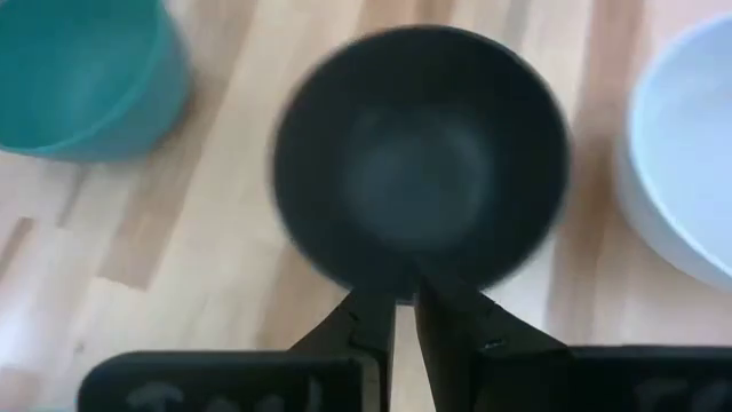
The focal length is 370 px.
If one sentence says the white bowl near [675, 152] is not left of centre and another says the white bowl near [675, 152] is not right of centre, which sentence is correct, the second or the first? the first
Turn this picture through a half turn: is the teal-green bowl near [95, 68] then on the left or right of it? right
